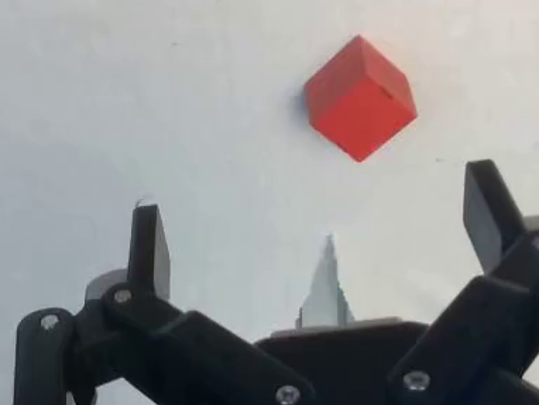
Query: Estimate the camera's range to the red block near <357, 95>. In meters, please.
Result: 0.544
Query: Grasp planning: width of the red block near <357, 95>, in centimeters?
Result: 6.5
